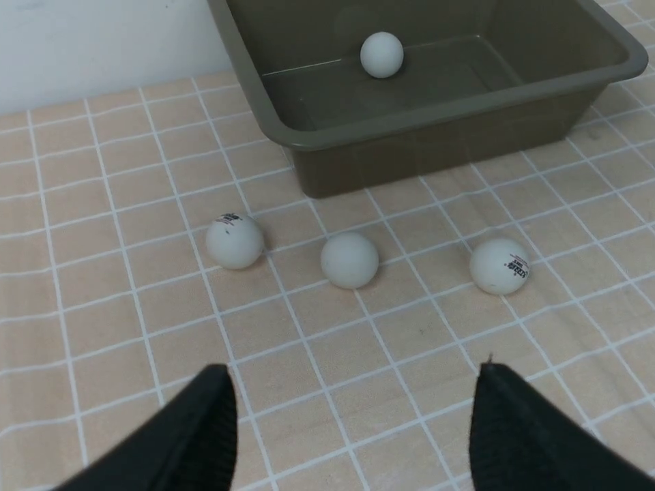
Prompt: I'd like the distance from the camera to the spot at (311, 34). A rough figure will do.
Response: 58 cm

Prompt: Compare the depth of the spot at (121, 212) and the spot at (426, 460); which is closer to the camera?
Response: The spot at (426, 460)

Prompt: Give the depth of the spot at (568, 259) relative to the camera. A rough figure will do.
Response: 46 cm

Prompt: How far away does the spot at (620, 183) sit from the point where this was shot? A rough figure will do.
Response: 51 cm

